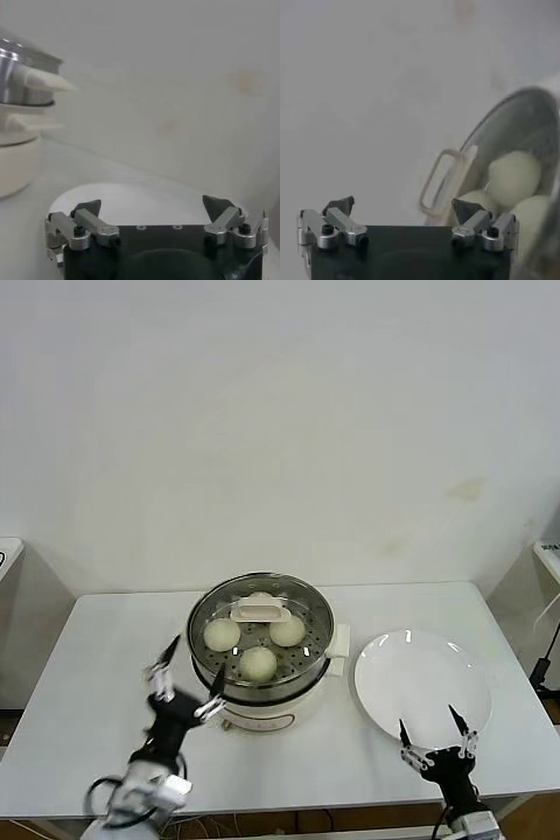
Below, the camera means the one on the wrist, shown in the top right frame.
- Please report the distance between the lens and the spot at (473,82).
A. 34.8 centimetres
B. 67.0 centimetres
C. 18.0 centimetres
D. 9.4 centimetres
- B
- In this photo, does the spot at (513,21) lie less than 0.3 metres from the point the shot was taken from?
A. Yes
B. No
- B
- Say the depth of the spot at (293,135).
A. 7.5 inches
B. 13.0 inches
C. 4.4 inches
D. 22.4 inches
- D
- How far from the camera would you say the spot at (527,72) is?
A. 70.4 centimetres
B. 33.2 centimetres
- A
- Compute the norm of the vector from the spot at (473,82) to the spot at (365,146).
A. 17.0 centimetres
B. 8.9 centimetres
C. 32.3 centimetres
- C
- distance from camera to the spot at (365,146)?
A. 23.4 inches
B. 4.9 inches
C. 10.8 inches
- A
